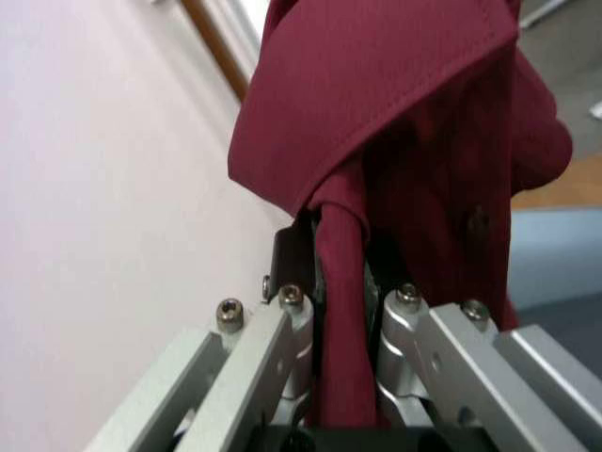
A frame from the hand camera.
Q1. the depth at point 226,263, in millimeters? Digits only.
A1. 739

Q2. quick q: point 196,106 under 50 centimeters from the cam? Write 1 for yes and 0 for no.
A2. 0

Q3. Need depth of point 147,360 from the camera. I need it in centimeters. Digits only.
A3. 52.3

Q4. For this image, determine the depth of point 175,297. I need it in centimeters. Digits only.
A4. 60.5

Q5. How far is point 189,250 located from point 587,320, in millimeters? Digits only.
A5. 772

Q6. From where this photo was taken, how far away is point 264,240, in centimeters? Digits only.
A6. 88.6

